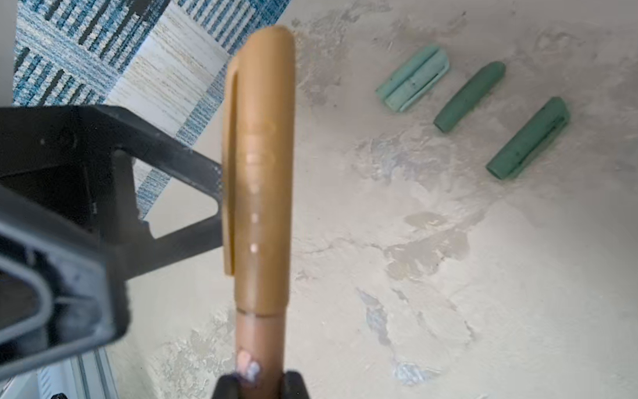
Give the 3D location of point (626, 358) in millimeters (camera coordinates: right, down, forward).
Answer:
(148, 72, 224)

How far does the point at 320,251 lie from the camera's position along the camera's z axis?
0.34 meters

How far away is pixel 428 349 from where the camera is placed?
27.0 centimetres

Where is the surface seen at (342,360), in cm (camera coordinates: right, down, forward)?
(1.4, 10.7, 29.5)

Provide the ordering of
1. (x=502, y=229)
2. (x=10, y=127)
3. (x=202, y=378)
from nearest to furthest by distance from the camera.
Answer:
(x=10, y=127), (x=502, y=229), (x=202, y=378)

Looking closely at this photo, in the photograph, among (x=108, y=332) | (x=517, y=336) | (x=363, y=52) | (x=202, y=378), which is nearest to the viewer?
(x=108, y=332)

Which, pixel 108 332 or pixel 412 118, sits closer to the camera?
pixel 108 332

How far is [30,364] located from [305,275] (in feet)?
0.89

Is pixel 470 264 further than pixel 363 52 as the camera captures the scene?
No

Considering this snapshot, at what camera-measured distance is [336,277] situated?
32.1 cm

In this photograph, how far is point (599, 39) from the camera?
28.3 cm

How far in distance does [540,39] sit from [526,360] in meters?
0.20

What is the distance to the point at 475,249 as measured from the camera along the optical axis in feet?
0.91

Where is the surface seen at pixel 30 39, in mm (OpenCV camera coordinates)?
(-322, -167, 387)

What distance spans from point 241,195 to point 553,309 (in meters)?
0.22

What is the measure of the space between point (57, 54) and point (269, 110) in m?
0.46

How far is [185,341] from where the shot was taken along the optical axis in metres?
0.38

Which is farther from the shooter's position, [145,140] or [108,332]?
[145,140]

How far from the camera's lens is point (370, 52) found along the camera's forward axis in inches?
15.15

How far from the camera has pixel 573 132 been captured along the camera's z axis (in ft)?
0.89

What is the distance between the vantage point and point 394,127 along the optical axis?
1.125ft

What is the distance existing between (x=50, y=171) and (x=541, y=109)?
293 mm
